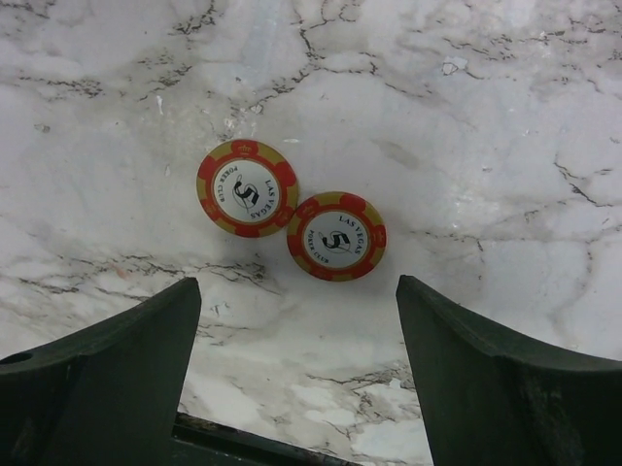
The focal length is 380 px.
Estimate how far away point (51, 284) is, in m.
0.186
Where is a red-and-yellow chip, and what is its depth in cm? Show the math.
Position in the image: (247, 184)
Endpoints: (197, 188), (297, 188)
Apparent size = 297 - 197 = 100 px
True size ≈ 4.0 cm
Distance from the camera = focal length · true size / apparent size = 380 · 4.0 / 100 = 15.2 cm
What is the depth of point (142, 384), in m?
0.099
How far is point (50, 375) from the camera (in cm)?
6.5
